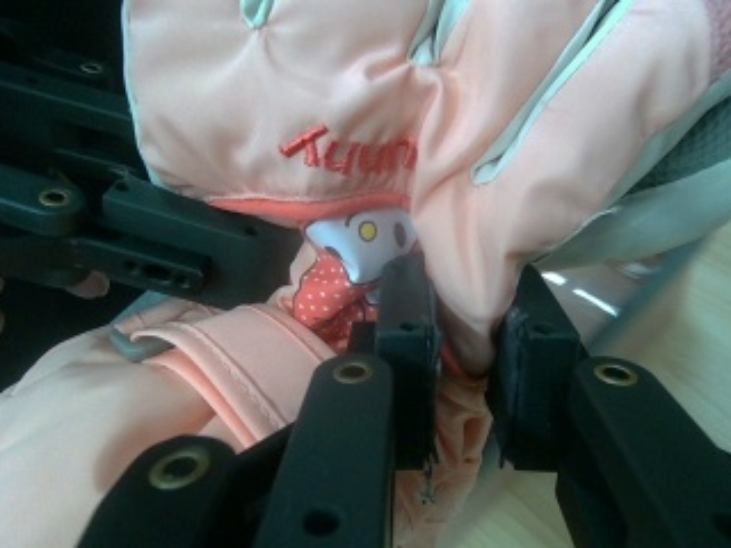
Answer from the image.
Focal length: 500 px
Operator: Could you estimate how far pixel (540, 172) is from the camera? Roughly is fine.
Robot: Pixel (540, 172) sits about 0.07 meters away.
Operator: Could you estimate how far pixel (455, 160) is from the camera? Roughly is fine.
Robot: Pixel (455, 160) sits about 0.08 meters away.
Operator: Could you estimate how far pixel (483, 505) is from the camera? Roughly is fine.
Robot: Pixel (483, 505) sits about 0.25 meters away.
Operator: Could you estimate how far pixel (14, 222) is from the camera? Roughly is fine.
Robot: Pixel (14, 222) sits about 0.12 meters away.
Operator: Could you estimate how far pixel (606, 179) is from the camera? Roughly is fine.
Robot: Pixel (606, 179) sits about 0.07 meters away.
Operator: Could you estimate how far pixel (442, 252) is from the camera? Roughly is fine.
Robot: Pixel (442, 252) sits about 0.09 meters away.
